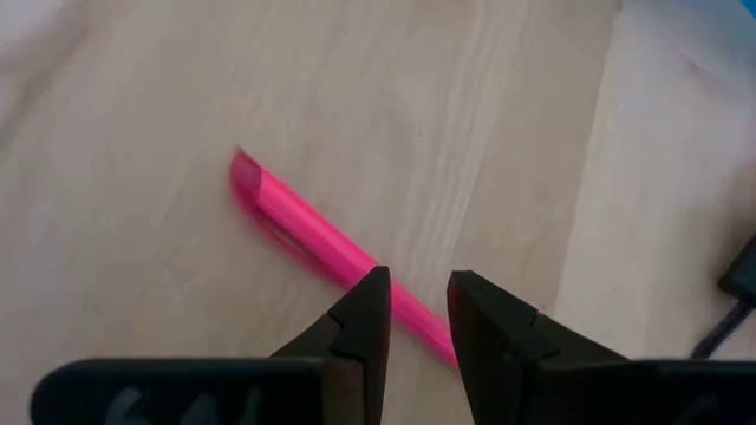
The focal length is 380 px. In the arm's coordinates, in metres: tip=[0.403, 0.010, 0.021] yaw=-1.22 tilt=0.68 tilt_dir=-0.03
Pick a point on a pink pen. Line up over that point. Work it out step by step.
Pink pen: at (306, 230)
Going straight down, the gripper lands at: (390, 286)
Gap right in the image ≈ -0.030 m
Gap up in the image ≈ 0.016 m
Image right, in the arm's axes = (cos(yaw), sin(yaw)) = (cos(-1.22), sin(-1.22)) = (0.344, -0.939)
Image up, in the arm's axes = (-sin(yaw), cos(yaw)) = (0.939, 0.344)
Move = gap right × image right + gap up × image up = -0.030 × (0.344, -0.939) + 0.016 × (0.939, 0.344) = (0.005, 0.034) m
New position = tip + move = (0.403, 0.010) + (0.005, 0.034) = (0.408, 0.044) m
Distance to move = √(0.005² + 0.034²) = 0.034 m
Already lined up (within 0.02 m)? 0.034 ≥ 0.02, so no
